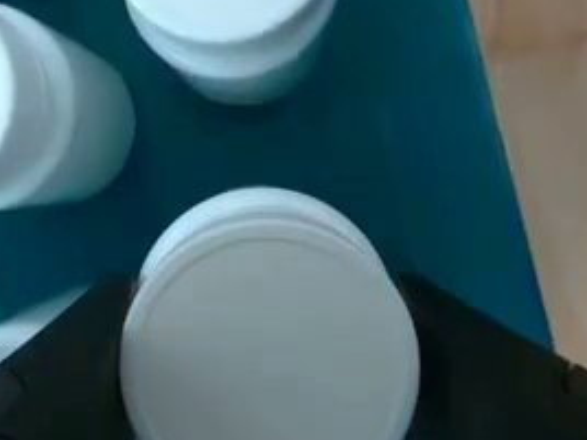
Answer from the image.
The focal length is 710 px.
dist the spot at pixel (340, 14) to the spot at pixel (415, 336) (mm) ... 112
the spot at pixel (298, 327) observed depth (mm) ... 91
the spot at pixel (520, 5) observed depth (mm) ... 184
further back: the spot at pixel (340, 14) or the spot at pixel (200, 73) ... spot at pixel (340, 14)
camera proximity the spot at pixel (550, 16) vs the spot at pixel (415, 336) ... spot at pixel (415, 336)
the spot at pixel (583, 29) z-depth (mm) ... 185
